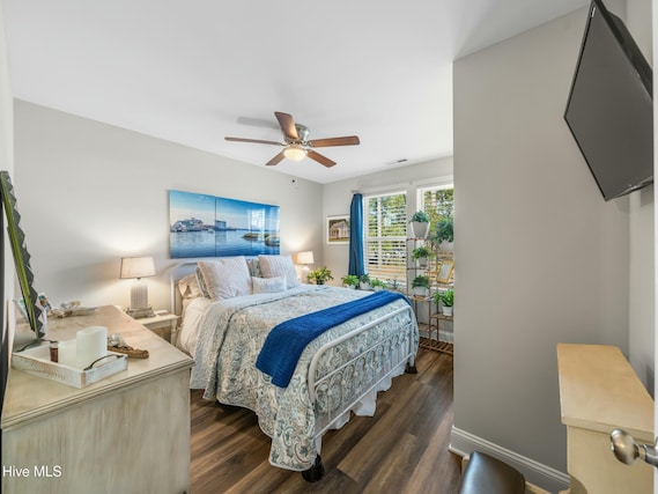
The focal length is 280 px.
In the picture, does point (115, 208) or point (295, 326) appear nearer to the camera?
point (295, 326)

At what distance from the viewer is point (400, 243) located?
438cm

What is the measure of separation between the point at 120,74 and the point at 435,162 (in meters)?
3.56

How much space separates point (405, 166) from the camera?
13.7ft

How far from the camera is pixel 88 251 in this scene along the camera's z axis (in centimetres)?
263

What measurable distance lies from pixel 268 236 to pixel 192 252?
46.8 inches

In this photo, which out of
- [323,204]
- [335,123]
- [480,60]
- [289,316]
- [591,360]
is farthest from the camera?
[323,204]

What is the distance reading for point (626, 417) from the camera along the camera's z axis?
29.6 inches

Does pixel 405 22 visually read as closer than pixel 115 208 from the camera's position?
Yes

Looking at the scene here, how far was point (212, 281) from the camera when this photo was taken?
2.94 m

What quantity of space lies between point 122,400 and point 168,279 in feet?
8.23

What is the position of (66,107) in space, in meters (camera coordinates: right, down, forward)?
(-2.33, -1.24, 2.41)

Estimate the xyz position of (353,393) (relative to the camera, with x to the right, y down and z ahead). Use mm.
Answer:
(177, 1080, 2021)

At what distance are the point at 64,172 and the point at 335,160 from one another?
2929 mm

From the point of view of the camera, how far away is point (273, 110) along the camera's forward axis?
2.44 meters

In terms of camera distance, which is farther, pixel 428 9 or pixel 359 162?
pixel 359 162

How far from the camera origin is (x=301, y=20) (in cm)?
148

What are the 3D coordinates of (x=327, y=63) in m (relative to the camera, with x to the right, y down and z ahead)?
(-0.01, -1.22, 1.83)

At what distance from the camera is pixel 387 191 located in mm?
4414

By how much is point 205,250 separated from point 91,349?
8.57 feet

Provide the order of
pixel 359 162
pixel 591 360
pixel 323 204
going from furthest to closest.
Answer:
pixel 323 204 → pixel 359 162 → pixel 591 360

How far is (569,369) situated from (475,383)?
2.57ft

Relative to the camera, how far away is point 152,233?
10.0 feet
